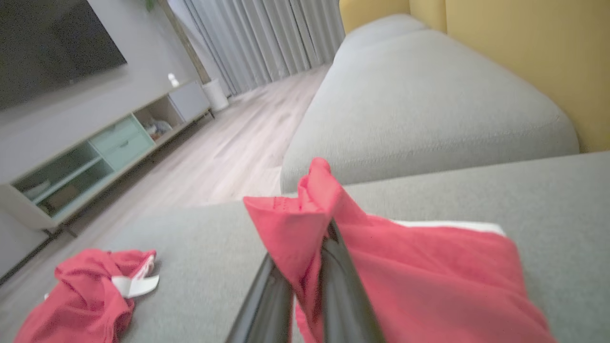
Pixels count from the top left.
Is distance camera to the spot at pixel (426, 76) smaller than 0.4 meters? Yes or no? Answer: No.
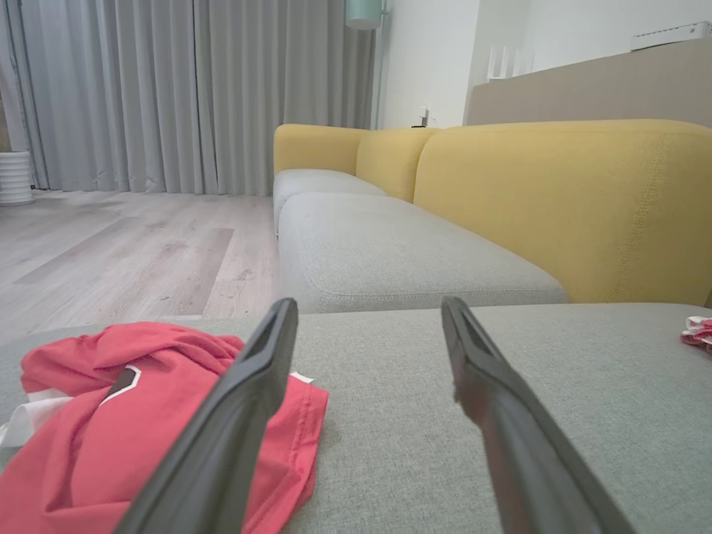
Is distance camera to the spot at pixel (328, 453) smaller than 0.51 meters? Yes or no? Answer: Yes.
